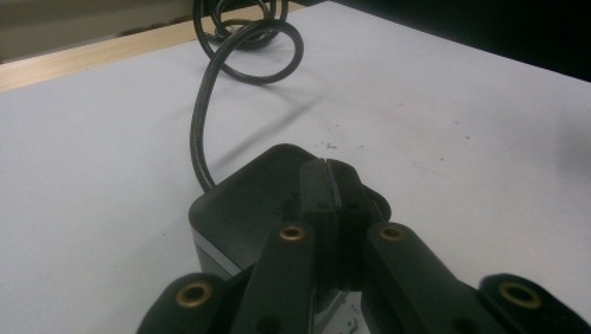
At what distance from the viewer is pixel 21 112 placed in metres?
0.221

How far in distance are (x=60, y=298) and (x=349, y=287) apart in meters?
0.133

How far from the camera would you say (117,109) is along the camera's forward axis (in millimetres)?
236

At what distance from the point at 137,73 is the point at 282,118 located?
145 millimetres

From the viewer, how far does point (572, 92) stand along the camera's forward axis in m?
0.344

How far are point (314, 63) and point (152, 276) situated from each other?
26.5cm

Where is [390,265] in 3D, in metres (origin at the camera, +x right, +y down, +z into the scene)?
(0.019, 0.020, 0.062)

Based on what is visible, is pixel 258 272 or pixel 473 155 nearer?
pixel 258 272

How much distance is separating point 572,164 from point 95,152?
0.364 metres

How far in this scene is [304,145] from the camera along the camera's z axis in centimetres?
22.8

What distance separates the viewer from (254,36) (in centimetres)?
32.5

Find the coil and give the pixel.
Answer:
(248, 38)

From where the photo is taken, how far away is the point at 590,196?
221 mm

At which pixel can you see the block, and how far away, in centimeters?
(240, 205), 11.0 centimeters

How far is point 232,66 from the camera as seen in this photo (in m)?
0.306

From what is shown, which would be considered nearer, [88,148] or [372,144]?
[88,148]

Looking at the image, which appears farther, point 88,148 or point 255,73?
point 255,73

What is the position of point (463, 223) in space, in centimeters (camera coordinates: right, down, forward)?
(10.6, 3.5, 19.0)

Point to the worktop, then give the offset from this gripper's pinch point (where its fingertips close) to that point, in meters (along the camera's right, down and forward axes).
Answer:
(453,125), offset (0.132, -0.045, 0.157)

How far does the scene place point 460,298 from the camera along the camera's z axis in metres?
0.053
